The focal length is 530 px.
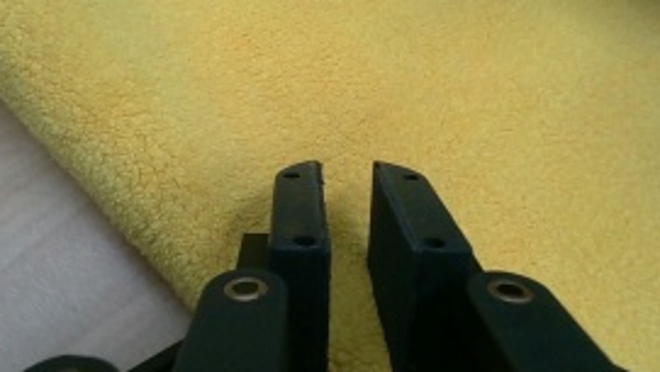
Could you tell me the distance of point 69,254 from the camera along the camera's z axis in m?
0.105

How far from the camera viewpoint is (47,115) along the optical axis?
0.094 m

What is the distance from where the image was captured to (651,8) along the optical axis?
0.177 m

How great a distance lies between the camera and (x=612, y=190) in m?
0.124

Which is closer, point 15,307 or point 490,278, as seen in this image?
point 490,278

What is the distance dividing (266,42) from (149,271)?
57 mm

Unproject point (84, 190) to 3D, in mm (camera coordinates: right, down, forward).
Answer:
(-54, 1, 113)

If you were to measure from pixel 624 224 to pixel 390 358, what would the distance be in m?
0.068

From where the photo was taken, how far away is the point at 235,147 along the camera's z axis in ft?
0.328

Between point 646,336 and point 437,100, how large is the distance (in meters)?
0.064

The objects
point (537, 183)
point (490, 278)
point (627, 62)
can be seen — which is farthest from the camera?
point (627, 62)

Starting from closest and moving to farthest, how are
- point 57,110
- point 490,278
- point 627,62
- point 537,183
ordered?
point 490,278
point 57,110
point 537,183
point 627,62

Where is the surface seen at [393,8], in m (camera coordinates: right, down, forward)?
(0.017, -0.049, 0.145)

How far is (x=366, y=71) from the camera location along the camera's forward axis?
0.126 m

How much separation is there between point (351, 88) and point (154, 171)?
1.96 inches

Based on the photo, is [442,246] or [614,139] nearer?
[442,246]

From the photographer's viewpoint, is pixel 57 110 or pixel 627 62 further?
pixel 627 62

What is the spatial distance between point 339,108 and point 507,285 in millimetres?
58

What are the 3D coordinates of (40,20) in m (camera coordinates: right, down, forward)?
(-0.057, -0.033, 0.099)

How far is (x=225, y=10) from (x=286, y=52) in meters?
0.018

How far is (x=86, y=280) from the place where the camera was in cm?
10.4

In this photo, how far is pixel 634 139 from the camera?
0.452 feet

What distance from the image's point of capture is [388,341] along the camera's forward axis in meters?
0.082
